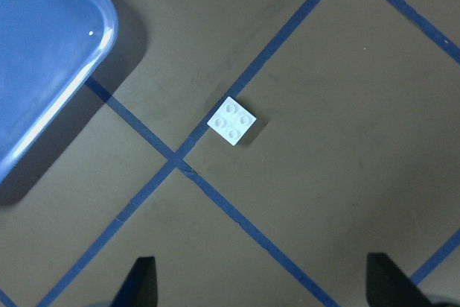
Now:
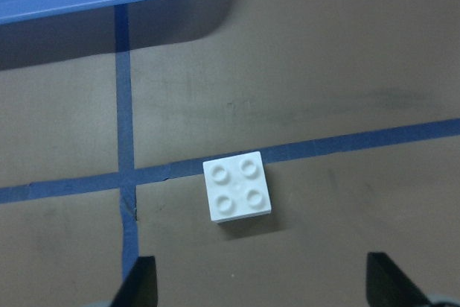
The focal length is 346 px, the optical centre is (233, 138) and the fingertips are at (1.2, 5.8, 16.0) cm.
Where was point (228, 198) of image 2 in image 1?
[233, 130]
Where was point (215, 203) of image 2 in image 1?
[229, 137]
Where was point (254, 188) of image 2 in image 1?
[240, 115]
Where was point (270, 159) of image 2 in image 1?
[236, 93]
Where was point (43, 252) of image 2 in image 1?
[168, 222]
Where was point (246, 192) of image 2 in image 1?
[238, 120]
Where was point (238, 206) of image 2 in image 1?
[240, 129]
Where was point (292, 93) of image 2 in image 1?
[219, 48]
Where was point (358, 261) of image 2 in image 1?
[313, 107]
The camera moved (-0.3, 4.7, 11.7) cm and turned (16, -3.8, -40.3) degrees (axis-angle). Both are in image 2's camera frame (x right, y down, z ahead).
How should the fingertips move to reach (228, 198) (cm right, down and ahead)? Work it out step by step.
Match in image 1: (233, 130)
Lens distortion: small, but there's too little parallax to triangulate reliably
Estimated depth ~ 17.8 cm
Right of the camera = (x - centre x) * depth / focal length = (228 - 233) * 17.8 / 346 = -0.3 cm
Down from the camera = (y - centre y) * depth / focal length = (198 - 138) * 17.8 / 346 = 3.1 cm
Offset = (right, down, depth) - fingertips = (-0.3, 3.1, 17.8) - (1.2, 5.8, 16.0) = (-1.5, -2.7, 1.8) cm
Is that point where the fingertips would close? no
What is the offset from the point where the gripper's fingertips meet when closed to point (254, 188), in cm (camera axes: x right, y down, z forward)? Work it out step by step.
Match in image 1: (240, 115)
Lens distortion: small
Corrected for the turn = (240, 115) rotated by (-16, 3.8, 40.3) degrees = (242, 223)
Disparity in y = 223 - 188 = 35 px
Pixels from centre = 223 - 138 = 85 px
Depth = (focal length * move down - pixels from centre * move ahead) / disparity = (346 * 4.7 - 85 * 11.7) / 35 = (1626.2 - 994.5) / 35 = 631.7 / 35 = 18.0 cm
Right of the camera = (x - centre x) * depth / focal length = (254 - 233) * 18.0 / 346 = 1.1 cm
Down from the camera = (y - centre y) * depth / focal length = (188 - 138) * 18.0 / 346 = 2.6 cm
Offset = (right, down, depth) - fingertips = (1.1, 2.6, 18.0) - (1.2, 5.8, 16.0) = (-0.1, -3.2, 2.0) cm
Is that point where the fingertips would close? no
